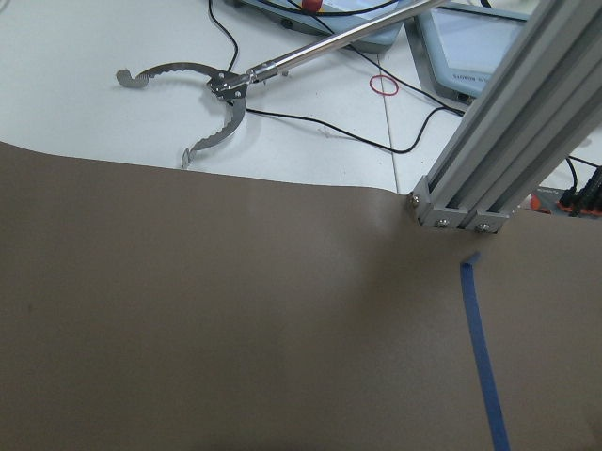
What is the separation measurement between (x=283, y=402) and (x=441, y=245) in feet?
0.539

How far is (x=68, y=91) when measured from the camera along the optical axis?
1.613ft

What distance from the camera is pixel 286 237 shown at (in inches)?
12.15

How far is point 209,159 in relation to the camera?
0.470m

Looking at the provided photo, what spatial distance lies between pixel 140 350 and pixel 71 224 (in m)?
0.100

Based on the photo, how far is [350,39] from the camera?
57.6cm

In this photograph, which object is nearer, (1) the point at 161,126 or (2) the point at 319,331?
(2) the point at 319,331

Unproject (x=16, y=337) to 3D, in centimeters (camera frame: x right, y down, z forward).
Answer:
(-15.7, 6.1, 24.0)

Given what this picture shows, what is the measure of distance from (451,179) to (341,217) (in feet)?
0.268

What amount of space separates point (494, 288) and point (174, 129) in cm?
36.2

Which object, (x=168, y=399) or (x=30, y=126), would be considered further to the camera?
(x=30, y=126)

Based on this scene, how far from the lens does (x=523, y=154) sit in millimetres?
270

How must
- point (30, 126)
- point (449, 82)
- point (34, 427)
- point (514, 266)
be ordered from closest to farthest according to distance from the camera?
point (34, 427) → point (514, 266) → point (30, 126) → point (449, 82)

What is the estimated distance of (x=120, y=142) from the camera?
0.464 metres

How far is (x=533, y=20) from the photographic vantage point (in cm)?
22.7

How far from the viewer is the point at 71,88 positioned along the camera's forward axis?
49.4 centimetres

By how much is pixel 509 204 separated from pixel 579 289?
9.1cm

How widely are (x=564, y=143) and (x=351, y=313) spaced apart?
166 millimetres

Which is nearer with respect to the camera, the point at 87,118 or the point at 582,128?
the point at 582,128

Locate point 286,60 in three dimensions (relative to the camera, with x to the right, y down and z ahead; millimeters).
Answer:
(-18, -205, 535)

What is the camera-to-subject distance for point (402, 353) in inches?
10.87

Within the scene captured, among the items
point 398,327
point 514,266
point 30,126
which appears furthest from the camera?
point 30,126

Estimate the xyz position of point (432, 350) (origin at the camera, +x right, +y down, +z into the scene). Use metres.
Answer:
(0.084, 0.079, 0.281)
